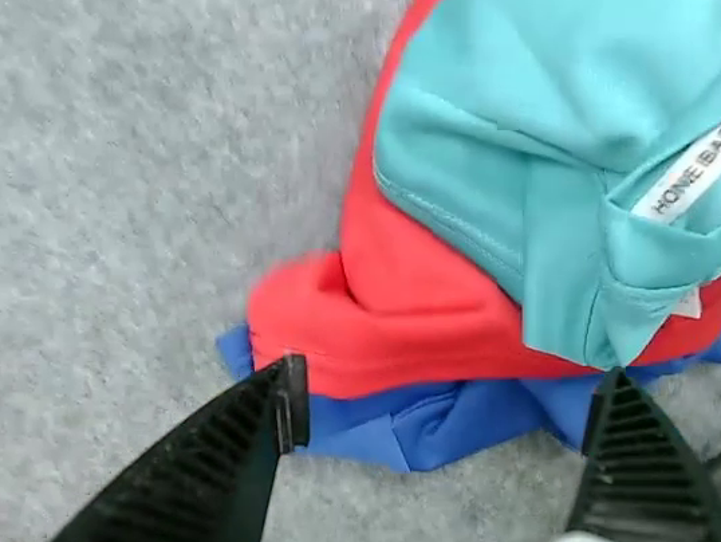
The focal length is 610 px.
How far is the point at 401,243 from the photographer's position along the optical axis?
8.93 inches

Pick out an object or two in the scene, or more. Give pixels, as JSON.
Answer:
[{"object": "teal shirt", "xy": [588, 133]}]

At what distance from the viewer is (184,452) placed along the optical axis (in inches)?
3.78

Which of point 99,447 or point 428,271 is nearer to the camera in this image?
point 428,271

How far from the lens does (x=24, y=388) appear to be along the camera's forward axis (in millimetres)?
278

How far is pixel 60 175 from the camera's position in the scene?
0.273 meters

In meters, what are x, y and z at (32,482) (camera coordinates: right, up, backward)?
(-0.153, -0.099, -0.279)

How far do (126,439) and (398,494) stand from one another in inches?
5.09

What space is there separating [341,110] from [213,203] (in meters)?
0.071

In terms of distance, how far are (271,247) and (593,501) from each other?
210 mm

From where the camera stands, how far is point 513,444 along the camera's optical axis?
286 mm

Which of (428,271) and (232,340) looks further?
(232,340)

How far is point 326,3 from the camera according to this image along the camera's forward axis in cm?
27.1

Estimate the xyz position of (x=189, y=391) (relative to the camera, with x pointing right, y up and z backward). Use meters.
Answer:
(-0.080, -0.056, -0.281)

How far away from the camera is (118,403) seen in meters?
0.280

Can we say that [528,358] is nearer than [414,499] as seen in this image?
Yes

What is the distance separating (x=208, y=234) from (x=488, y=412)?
0.490ft

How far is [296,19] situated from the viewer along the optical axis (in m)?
0.271
